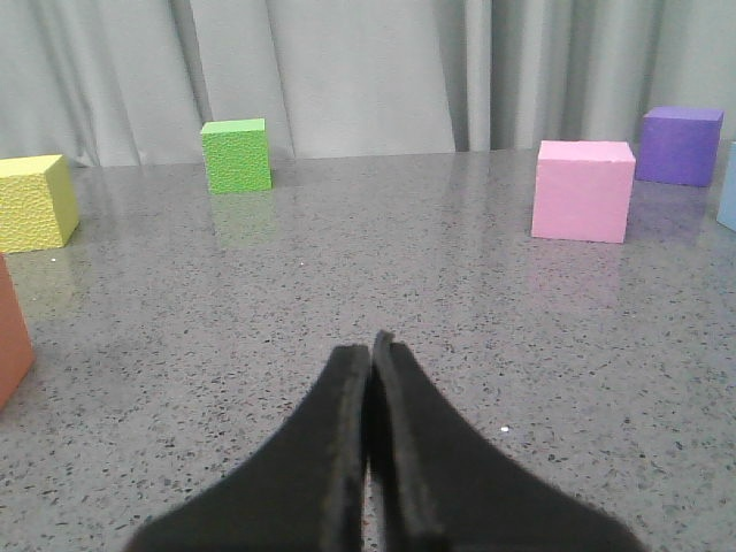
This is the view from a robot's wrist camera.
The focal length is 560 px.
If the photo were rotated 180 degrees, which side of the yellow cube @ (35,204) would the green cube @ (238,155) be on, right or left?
Left
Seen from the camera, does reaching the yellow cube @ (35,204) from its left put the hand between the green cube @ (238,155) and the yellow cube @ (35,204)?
No
